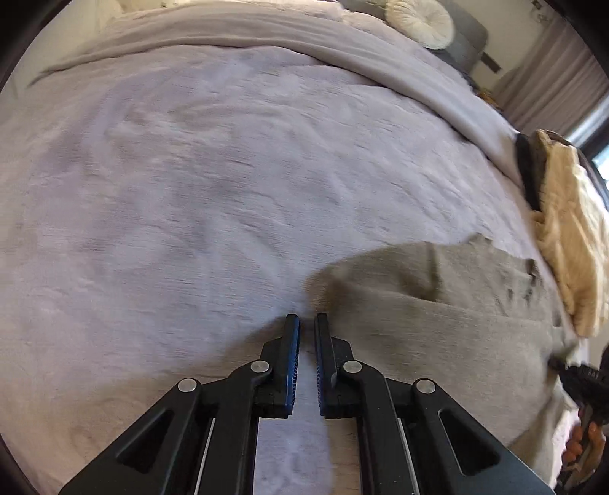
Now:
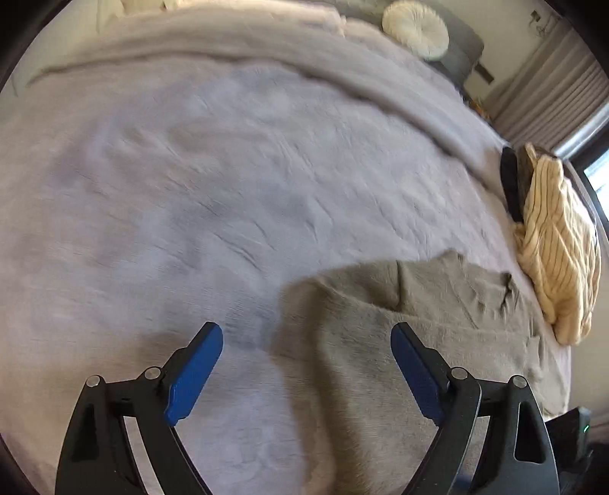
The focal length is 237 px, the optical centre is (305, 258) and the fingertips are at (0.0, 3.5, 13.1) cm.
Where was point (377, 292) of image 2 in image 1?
[408, 278]
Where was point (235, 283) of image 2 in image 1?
[249, 267]
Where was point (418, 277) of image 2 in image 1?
[450, 261]
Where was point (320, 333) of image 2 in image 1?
[347, 327]
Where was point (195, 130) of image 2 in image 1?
[201, 108]
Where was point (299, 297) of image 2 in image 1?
[322, 286]
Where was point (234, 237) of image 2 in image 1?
[247, 215]
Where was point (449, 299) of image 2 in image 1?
[481, 286]
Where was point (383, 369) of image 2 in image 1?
[414, 364]
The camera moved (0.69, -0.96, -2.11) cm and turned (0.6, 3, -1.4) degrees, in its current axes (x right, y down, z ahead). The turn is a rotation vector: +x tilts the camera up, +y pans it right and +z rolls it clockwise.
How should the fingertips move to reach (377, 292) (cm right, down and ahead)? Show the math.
Same point in image 1: (408, 278)
Lens distortion: too large to triangulate
Estimated depth ≈ 16.2 cm
Right of the camera ≈ 5.2 cm
Down from the camera ≈ 2.4 cm
Offset = (right, down, depth) - fingertips = (5.2, 2.4, 16.2) - (0.0, 3.5, 13.1) = (5.2, -1.1, 3.1) cm
Would the fingertips close on that exact spot? no
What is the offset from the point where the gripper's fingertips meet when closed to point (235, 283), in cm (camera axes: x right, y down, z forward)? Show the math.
Same point in image 1: (249, 267)
Lens distortion: small
Corrected for the turn = (249, 267) rotated by (-0.6, -3, 1.4) degrees = (235, 268)
Parallax in y = 268 - 283 = -15 px
Pixels from centre = 268 - 258 = 10 px
Depth = (focal length × move down - pixels from centre × move ahead) / parallax = (237 × (-0.96) - 10 × (-2.11)) / (-15) = (-227.52 - (-21.1)) / (-15) = -206.42 / (-15) = 13.8 cm
Right of the camera = (x - centre x) × depth / focal length = (235 - 305) × 13.8 / 237 = -4.1 cm
Down from the camera = (y - centre y) × depth / focal length = (283 - 258) × 13.8 / 237 = 1.5 cm
Offset = (right, down, depth) - fingertips = (-4.1, 1.5, 13.8) - (0.0, 3.5, 13.1) = (-4.1, -2.0, 0.7) cm
Would the fingertips close on that exact spot? maybe
